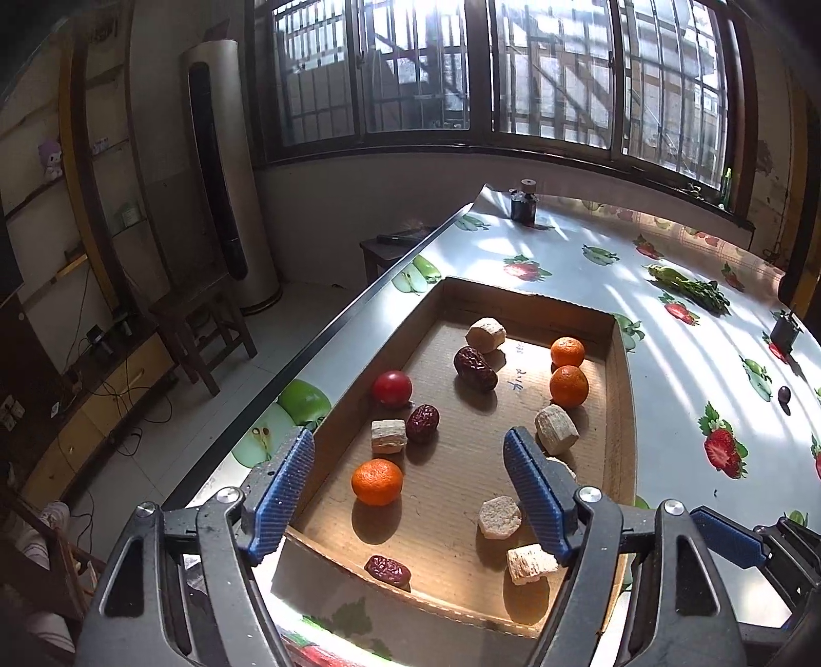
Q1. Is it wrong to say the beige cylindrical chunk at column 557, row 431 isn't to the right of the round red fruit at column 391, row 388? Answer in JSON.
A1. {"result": "yes"}

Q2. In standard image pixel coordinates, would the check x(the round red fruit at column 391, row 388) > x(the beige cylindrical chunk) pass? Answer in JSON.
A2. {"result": "no"}

